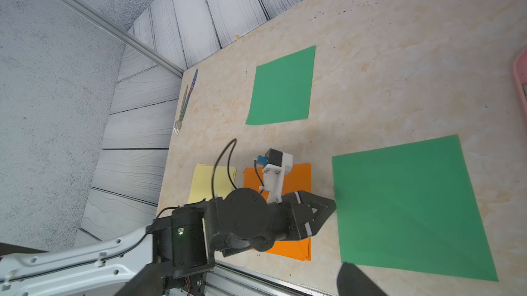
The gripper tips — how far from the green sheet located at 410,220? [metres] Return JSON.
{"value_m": 0.341}
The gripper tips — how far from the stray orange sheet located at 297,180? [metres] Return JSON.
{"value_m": 0.370}
